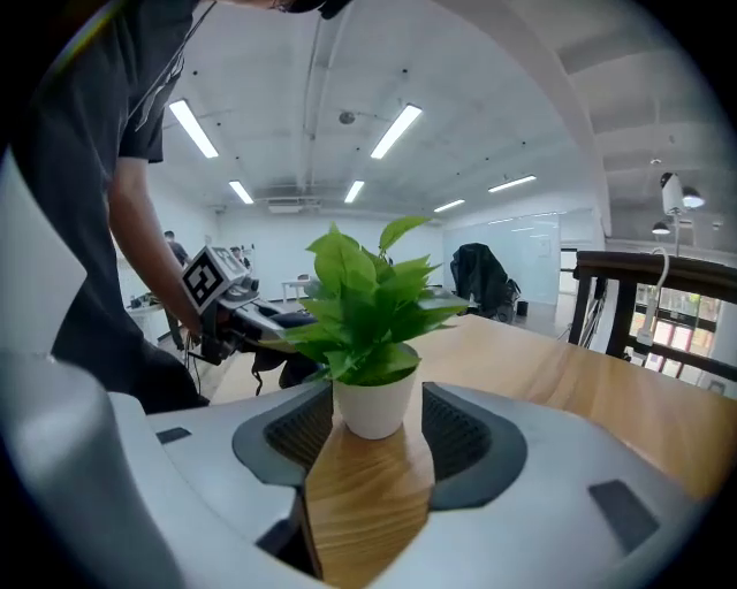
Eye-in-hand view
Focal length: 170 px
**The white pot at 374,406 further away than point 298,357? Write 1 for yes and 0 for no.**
0

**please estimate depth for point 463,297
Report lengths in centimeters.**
182.6 cm.

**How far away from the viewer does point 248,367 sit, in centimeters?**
35.3 cm.

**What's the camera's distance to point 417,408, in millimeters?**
252 mm.

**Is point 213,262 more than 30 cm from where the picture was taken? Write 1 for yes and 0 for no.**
0

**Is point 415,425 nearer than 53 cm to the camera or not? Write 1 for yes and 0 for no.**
1

